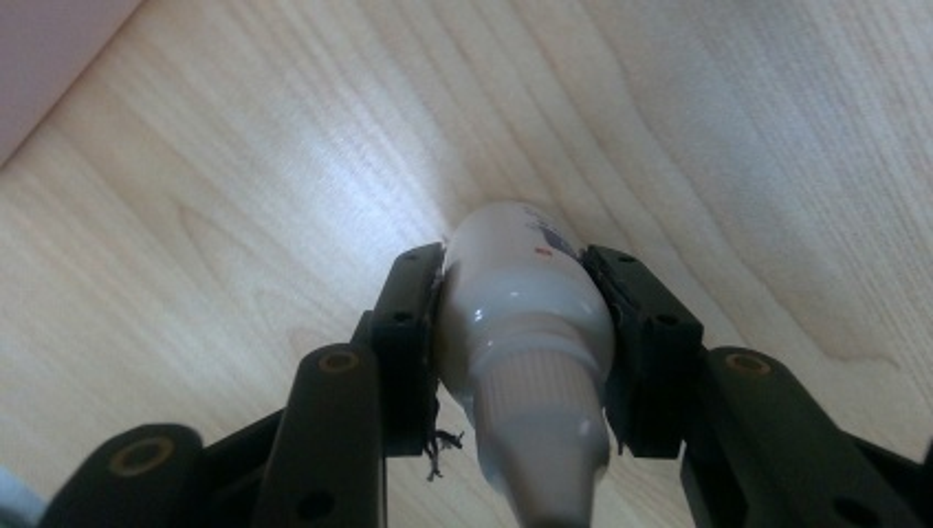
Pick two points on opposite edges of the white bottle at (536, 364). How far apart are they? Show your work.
Real size ≈ 2.9 cm
Edge pixels: (436, 364), (610, 364)
Apparent size = 610 − 436 = 174 px
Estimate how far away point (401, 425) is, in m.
0.078
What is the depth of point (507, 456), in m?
0.061
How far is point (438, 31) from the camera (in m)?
0.112
